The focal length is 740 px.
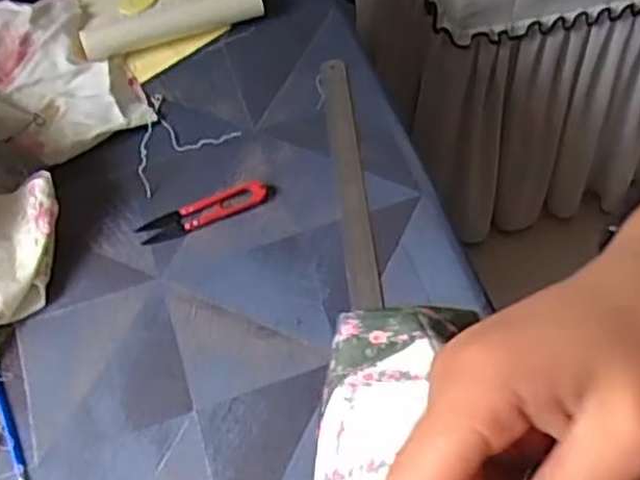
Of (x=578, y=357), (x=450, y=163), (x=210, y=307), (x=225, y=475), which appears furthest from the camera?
(x=450, y=163)

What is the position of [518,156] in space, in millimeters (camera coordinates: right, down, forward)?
(366, -153, 1335)

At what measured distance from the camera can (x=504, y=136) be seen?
129.7 cm

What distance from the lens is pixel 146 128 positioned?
2.392 feet

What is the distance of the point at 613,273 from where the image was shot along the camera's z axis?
0.722 ft

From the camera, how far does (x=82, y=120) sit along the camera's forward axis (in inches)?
28.47

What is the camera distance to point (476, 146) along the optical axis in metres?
1.31

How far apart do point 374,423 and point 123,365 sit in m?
0.35

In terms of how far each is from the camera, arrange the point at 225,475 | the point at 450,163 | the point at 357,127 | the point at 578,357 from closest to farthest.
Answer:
1. the point at 578,357
2. the point at 225,475
3. the point at 357,127
4. the point at 450,163

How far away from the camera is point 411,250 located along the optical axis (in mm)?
637

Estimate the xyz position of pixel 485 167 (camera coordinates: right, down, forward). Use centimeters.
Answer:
(30.6, -13.5, 134.7)

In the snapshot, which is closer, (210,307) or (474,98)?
(210,307)

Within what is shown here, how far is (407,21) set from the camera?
1.27 m

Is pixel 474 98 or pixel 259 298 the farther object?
pixel 474 98

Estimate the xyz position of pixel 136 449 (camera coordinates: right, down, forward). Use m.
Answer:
(-0.141, 0.161, 0.584)

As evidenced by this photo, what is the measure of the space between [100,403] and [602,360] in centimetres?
49.0

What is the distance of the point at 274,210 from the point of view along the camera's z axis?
2.236 feet

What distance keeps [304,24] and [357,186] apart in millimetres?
207

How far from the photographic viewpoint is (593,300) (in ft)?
0.69

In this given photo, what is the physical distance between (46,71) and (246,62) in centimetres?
19.7

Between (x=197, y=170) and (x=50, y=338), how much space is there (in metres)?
0.20

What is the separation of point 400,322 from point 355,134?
0.37m
